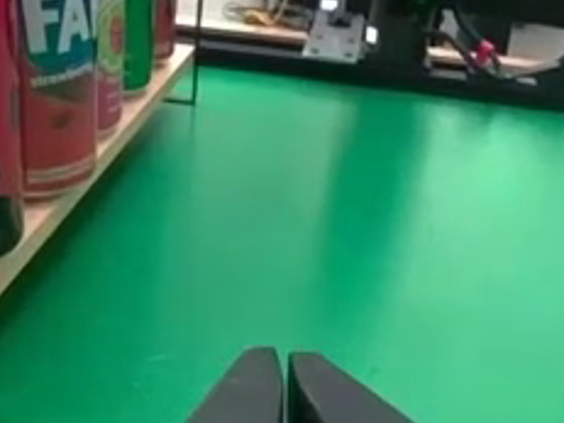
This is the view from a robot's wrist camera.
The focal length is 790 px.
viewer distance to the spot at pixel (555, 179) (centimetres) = 62.5
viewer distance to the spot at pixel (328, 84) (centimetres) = 78.6
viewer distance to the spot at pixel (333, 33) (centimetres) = 80.1
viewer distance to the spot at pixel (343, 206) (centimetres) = 54.1
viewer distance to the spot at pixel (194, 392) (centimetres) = 35.1
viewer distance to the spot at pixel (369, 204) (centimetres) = 54.9
